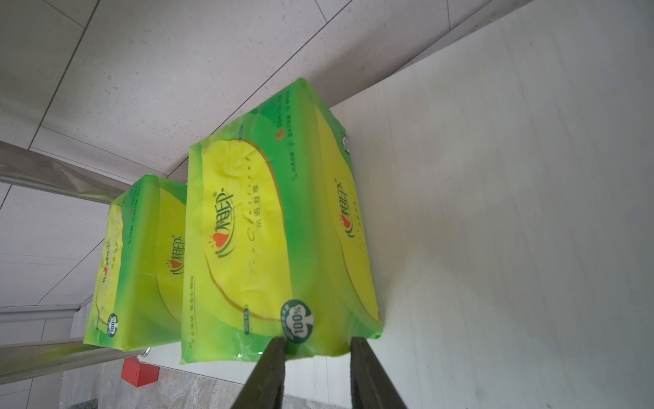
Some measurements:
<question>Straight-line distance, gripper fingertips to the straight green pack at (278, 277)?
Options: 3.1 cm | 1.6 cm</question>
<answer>3.1 cm</answer>
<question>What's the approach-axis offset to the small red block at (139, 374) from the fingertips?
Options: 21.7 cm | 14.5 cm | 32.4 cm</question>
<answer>14.5 cm</answer>
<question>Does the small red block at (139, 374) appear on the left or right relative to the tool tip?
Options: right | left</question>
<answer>left</answer>
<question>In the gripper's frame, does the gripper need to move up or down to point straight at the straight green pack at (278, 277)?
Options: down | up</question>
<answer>up</answer>
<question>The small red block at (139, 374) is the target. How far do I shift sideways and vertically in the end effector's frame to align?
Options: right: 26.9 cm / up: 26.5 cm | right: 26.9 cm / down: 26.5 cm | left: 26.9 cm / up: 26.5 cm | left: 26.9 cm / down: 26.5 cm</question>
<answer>left: 26.9 cm / down: 26.5 cm</answer>
